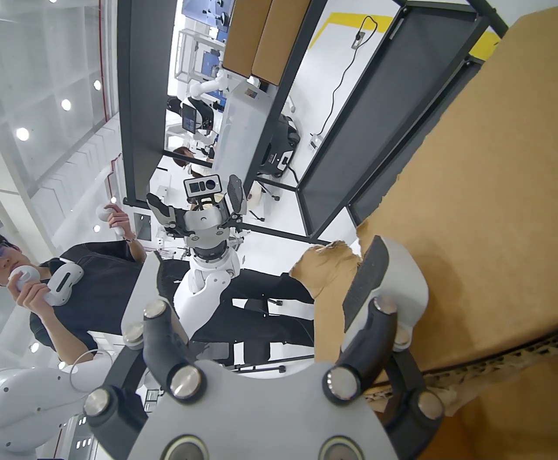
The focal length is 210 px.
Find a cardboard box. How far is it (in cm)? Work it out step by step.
Position in the image: (285, 16)
Edges: (262, 31), (293, 43)
Size in pixels = √((293 - 262)² + (43 - 31)²) = 33 px
True size ≈ 6.0 cm
Distance from the camera = focal length × true size / size in pixels = 210 × 6.0 / 33 = 38.2 cm
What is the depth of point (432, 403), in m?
0.060
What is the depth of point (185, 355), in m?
0.068
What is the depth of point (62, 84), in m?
3.232
